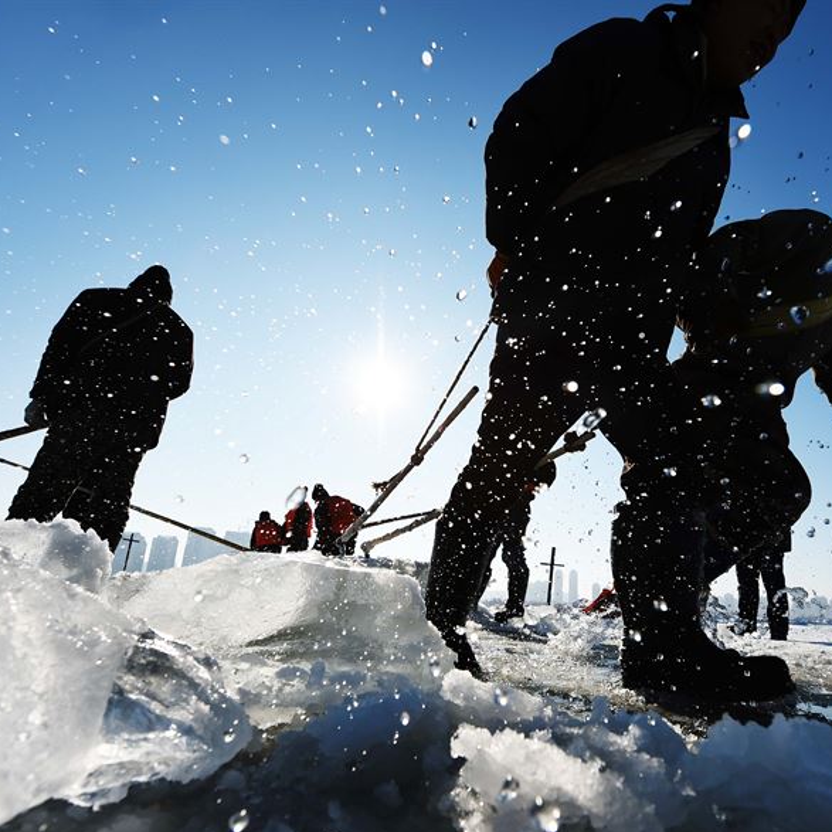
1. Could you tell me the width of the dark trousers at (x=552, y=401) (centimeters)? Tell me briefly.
Just about 44 cm.
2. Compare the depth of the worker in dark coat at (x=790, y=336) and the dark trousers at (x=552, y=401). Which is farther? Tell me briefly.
Probably the worker in dark coat.
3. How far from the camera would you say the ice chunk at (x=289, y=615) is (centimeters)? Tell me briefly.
Approximately 129 cm.
